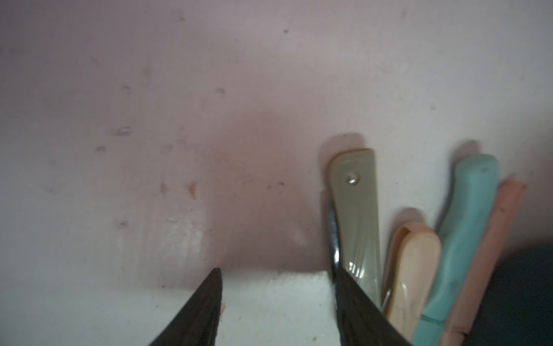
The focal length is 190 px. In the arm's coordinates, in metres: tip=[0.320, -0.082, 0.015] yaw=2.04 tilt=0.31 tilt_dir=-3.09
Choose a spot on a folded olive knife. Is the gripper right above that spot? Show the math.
Folded olive knife: pixel (357, 215)
Spot straight below the gripper: (275, 274)
Gap right in the image ≈ 0.037 m
Gap up in the image ≈ 0.031 m
Image right, in the arm's axes = (cos(yaw), sin(yaw)) = (cos(2.04), sin(2.04)) = (-0.452, 0.892)
Image up, in the arm's axes = (-sin(yaw), cos(yaw)) = (-0.892, -0.452)
Move = gap right × image right + gap up × image up = 0.037 × (-0.452, 0.892) + 0.031 × (-0.892, -0.452) = (-0.044, 0.019) m
Target = tip + move = (0.320, -0.082) + (-0.044, 0.019) = (0.276, -0.063) m
Distance to move = √((-0.044)² + 0.019²) = 0.048 m
Lined up (within 0.02 m)? 0.048 ≥ 0.02, so no
